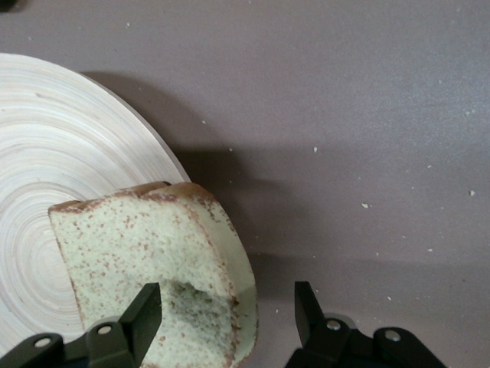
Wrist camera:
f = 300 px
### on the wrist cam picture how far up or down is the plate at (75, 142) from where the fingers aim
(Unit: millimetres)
The plate is 84mm up.

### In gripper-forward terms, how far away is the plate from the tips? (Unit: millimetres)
50mm in the pointing direction.

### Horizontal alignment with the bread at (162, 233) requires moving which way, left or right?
I'd say left.

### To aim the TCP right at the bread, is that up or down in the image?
Go up.

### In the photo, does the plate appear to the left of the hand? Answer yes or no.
yes

